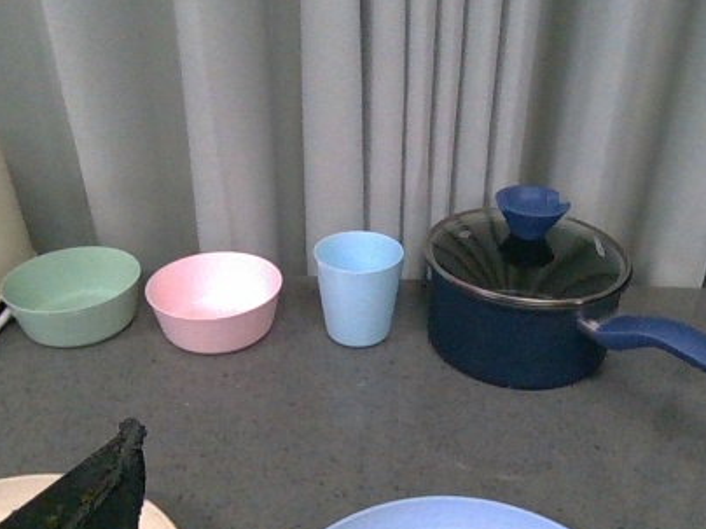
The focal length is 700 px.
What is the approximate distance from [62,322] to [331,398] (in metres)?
0.234

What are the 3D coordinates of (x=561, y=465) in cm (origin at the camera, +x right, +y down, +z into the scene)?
(14.7, 14.1, 47.8)

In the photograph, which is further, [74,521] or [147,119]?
[147,119]

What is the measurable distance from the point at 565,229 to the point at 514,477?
24.0 cm

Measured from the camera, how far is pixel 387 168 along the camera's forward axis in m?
0.662

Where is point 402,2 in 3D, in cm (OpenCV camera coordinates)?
(4.1, -21.6, 58.3)

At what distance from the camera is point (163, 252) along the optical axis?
754mm

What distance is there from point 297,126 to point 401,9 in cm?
14.9

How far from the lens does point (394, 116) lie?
63.3 centimetres

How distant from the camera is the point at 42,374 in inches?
22.23

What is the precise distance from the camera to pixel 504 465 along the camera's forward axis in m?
0.480

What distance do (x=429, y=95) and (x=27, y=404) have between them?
0.420 m

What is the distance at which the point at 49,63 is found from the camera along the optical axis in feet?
2.134

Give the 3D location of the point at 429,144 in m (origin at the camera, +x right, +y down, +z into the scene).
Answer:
(0.071, -0.112, 0.652)

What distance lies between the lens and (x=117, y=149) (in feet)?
2.224

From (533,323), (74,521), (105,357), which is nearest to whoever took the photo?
(74,521)

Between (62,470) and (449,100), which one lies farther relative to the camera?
(449,100)

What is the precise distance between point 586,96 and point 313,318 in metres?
0.323

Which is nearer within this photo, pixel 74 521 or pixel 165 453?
pixel 74 521

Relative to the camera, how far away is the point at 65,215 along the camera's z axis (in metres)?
0.763

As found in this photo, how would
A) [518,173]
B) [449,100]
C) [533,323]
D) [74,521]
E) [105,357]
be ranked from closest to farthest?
[74,521] → [533,323] → [105,357] → [449,100] → [518,173]

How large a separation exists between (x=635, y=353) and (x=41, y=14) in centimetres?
60.0

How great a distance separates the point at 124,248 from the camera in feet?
2.375
